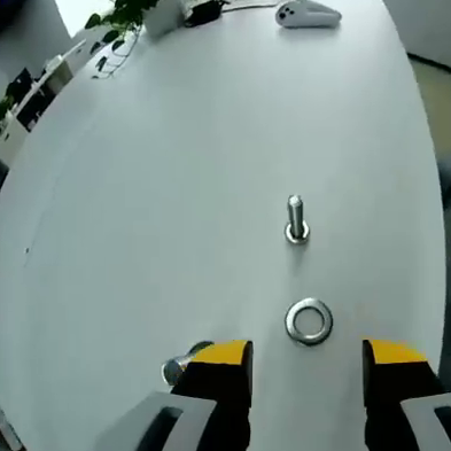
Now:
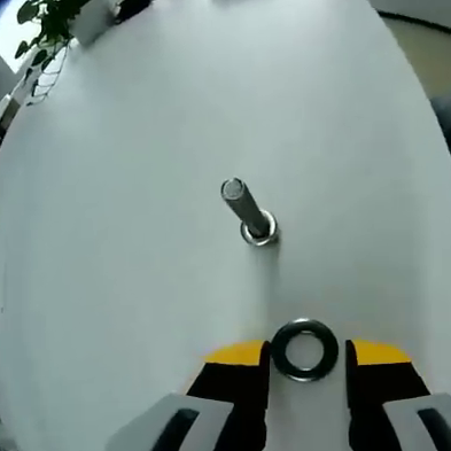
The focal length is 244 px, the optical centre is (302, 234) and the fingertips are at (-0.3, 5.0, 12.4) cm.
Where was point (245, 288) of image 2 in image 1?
[276, 272]
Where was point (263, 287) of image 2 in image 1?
[289, 276]
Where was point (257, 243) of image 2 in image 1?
[292, 241]
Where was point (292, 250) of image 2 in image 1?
[316, 250]
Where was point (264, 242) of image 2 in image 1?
[297, 241]
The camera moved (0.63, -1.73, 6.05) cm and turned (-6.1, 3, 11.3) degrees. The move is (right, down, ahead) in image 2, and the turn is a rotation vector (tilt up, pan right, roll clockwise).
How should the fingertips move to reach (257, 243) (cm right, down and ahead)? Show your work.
Same point in image 1: (292, 241)
Lens distortion: small
Without the rotation = (292, 241) rotated by (6.1, -3, -11.3) degrees = (278, 218)
Disparity in y = 218 - 243 = -25 px
Pixels from centre = 218 - 234 = -16 px
Depth = (focal length · move down - pixels from centre · move ahead) / disparity = (244 · (-1.73) - (-16) · 6.05) / (-25) = (-422.12 - (-96.8)) / (-25) = -325.32 / (-25) = 13.0 cm
Right of the camera = (x - centre x) · depth / focal length = (257 - 302) · 13.0 / 244 = -2.4 cm
Down from the camera = (y - centre y) · depth / focal length = (243 - 234) · 13.0 / 244 = 0.5 cm
Offset = (right, down, depth) - fingertips = (-2.4, 0.5, 13.0) - (-0.3, 5.0, 12.4) = (-2.1, -4.5, 0.6) cm
Between the fingers? no
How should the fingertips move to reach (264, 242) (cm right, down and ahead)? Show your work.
Same point in image 1: (297, 241)
Lens distortion: small
Without the rotation = (297, 241) rotated by (6.1, -3, -11.3) degrees = (283, 217)
Disparity in y = 217 - 242 = -25 px
Pixels from centre = 217 - 234 = -17 px
Depth = (focal length · move down - pixels from centre · move ahead) / disparity = (244 · (-1.73) - (-17) · 6.05) / (-25) = (-422.12 - (-102.85)) / (-25) = -319.27 / (-25) = 12.8 cm
Right of the camera = (x - centre x) · depth / focal length = (264 - 302) · 12.8 / 244 = -2.0 cm
Down from the camera = (y - centre y) · depth / focal length = (242 - 234) · 12.8 / 244 = 0.4 cm
Offset = (right, down, depth) - fingertips = (-2.0, 0.4, 12.8) - (-0.3, 5.0, 12.4) = (-1.7, -4.6, 0.4) cm
Between the fingers? no
